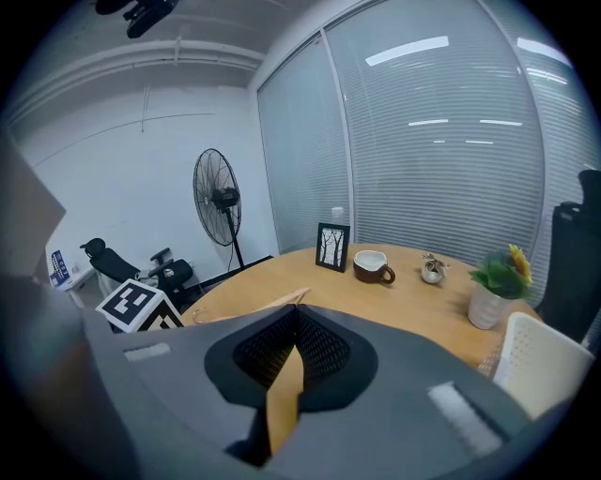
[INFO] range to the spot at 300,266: 51 cm.
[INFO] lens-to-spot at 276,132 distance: 124 cm.
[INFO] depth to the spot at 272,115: 120 cm.
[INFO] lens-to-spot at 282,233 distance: 171 cm.
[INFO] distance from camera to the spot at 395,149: 59 cm.
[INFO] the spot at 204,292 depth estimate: 143 cm.
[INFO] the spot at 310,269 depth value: 48 cm.
